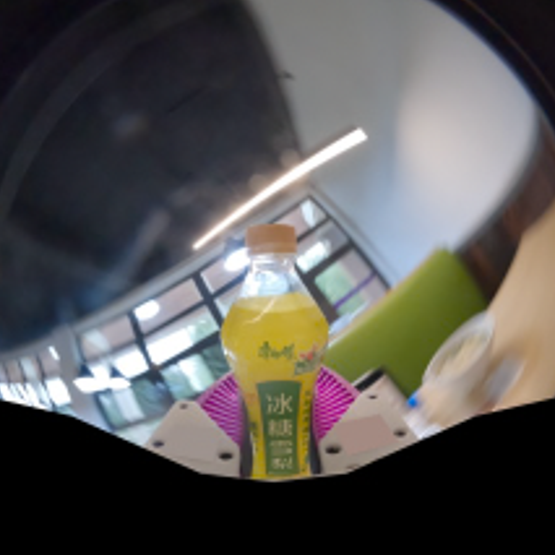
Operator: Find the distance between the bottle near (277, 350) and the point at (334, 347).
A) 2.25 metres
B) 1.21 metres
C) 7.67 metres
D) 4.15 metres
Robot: B) 1.21 metres
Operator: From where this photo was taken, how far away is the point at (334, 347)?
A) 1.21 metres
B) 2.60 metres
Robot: A) 1.21 metres
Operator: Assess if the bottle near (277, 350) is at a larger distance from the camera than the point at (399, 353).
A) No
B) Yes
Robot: A) No
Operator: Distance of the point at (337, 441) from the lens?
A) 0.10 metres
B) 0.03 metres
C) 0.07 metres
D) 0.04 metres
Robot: C) 0.07 metres
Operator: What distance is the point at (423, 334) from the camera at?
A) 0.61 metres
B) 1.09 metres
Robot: B) 1.09 metres
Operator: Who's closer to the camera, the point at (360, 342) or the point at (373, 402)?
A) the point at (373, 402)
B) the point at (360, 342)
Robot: A) the point at (373, 402)
